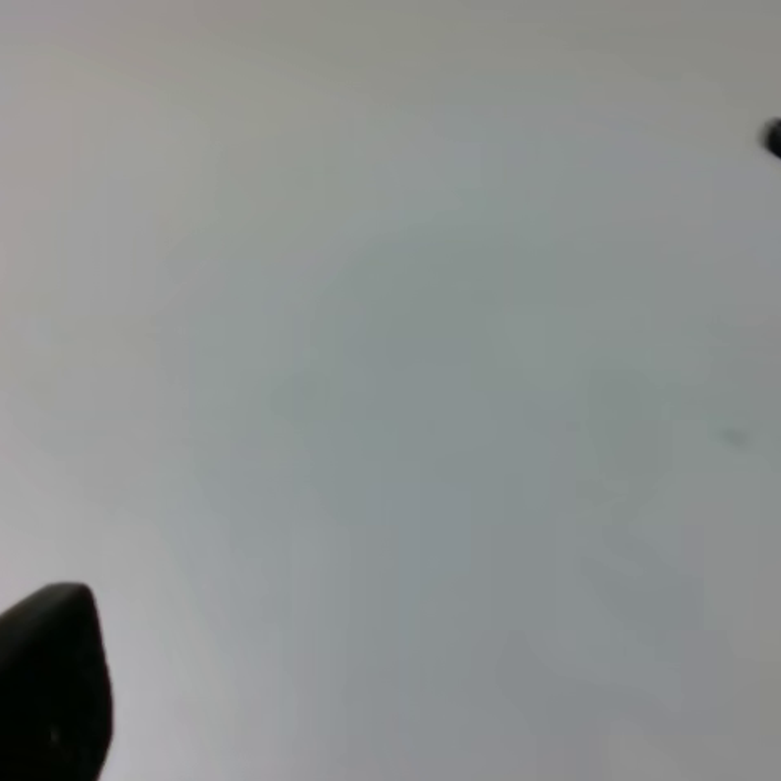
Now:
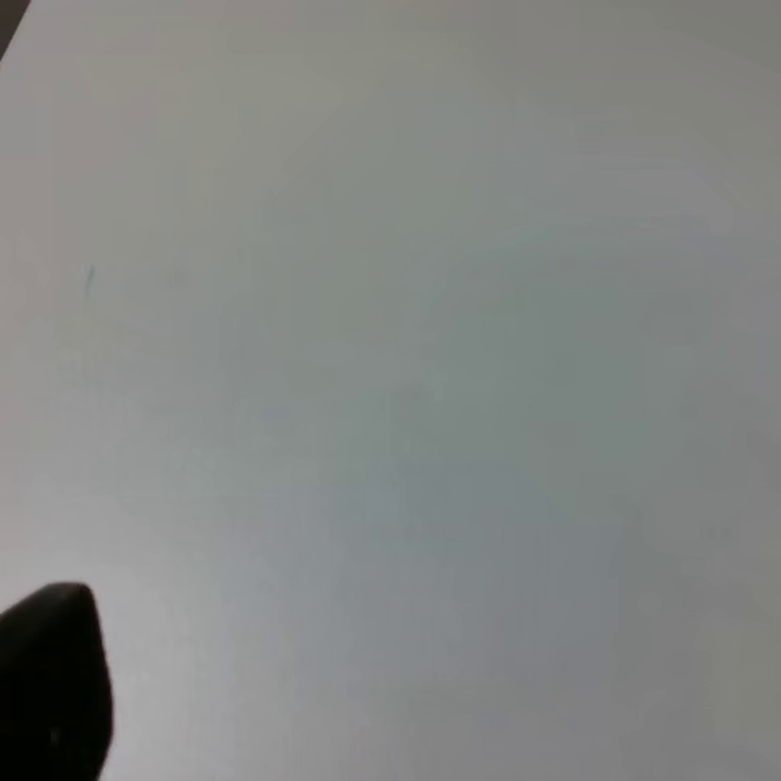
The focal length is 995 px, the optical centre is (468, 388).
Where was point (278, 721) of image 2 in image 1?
[183, 766]
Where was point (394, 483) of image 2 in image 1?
[267, 501]
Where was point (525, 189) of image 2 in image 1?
[356, 183]
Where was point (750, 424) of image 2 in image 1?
[610, 380]
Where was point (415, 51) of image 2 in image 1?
[221, 58]
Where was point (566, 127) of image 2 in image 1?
[388, 115]
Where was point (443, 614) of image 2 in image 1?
[338, 624]
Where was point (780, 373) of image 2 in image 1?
[630, 326]
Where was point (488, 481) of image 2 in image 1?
[363, 482]
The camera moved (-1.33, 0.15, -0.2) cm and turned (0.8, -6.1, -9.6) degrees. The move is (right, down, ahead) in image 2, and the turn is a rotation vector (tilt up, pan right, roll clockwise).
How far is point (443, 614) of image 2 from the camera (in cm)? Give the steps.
Same point in image 1: (338, 624)
Lens distortion: small
Without the rotation = (338, 624) rotated by (-0.8, 6.1, 9.6) degrees = (406, 620)
Disparity in x = 406 − 443 = -37 px
Pixels from centre = 406 − 468 = -62 px
Depth = (focal length × move right − pixels from centre × move ahead) / disparity = (995 × (-1.33) − (-62) × (-0.2)) / (-37) = (-1323.35 − 12.4) / (-37) = -1335.75 / (-37) = 36.1 cm
